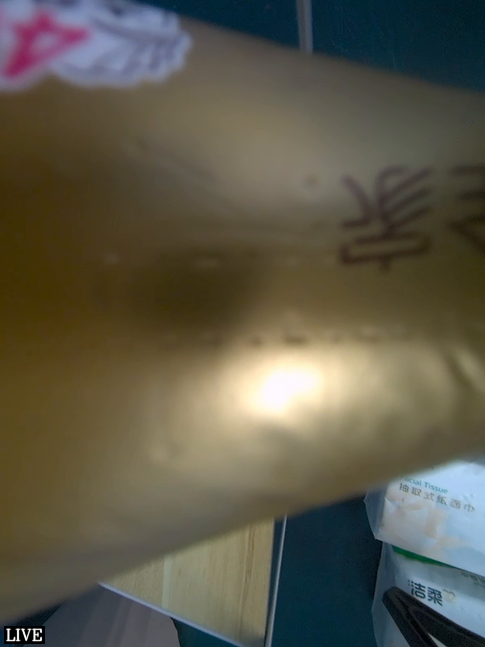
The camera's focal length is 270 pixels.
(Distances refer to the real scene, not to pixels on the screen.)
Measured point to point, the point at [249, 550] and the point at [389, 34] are 0.441 metres apart.
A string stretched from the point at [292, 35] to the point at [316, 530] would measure 0.544 metres.
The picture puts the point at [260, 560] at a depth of 0.162 metres.
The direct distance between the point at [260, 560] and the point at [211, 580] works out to 0.034 metres.
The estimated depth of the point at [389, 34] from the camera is 0.249 metres.
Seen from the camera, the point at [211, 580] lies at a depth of 0.172 metres.
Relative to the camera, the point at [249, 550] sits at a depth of 0.163 metres.
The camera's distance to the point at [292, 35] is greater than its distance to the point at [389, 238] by 0.186 metres.
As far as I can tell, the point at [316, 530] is 0.326 metres from the camera.
